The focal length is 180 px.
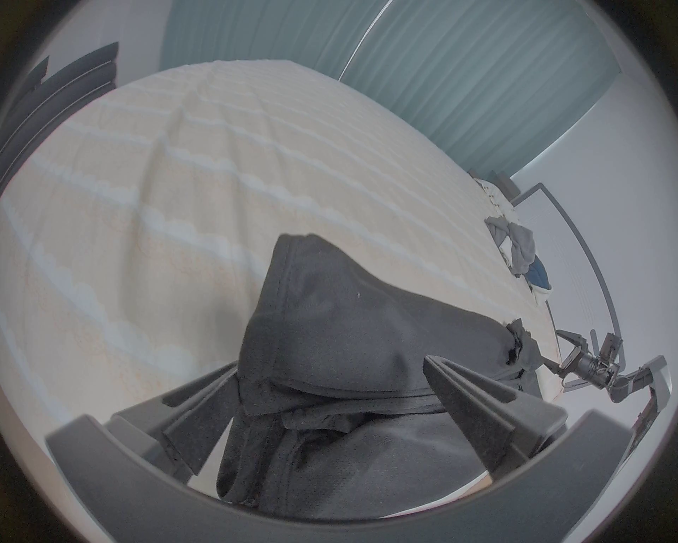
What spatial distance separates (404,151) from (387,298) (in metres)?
0.475

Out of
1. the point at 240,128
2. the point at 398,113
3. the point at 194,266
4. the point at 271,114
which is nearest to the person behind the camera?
the point at 194,266

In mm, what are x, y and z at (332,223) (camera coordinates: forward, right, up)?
(169, -5, 46)

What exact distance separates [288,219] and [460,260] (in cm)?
28.1

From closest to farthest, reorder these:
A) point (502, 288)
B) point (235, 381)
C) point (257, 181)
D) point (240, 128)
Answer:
point (235, 381) < point (257, 181) < point (240, 128) < point (502, 288)

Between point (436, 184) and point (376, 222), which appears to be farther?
point (436, 184)

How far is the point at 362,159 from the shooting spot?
26.5 cm

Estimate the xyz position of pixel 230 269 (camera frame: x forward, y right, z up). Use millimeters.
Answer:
(107, -68, 2)

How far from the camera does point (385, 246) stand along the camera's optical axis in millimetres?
191

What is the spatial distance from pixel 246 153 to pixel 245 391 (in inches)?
8.12

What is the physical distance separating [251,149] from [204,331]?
185 millimetres

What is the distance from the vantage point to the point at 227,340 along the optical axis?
0.288ft

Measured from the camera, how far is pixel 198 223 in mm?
107

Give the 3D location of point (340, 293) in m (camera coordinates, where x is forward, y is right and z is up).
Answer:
(0.116, 0.002, -0.014)

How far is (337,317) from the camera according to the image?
0.359 feet

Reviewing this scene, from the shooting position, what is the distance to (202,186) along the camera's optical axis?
12.0cm

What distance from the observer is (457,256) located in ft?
0.899

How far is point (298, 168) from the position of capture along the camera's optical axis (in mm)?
183

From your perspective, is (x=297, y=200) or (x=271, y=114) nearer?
(x=297, y=200)

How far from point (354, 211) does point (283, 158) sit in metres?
0.100

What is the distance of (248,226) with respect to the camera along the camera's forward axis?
0.415 ft

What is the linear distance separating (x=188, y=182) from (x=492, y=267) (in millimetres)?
561
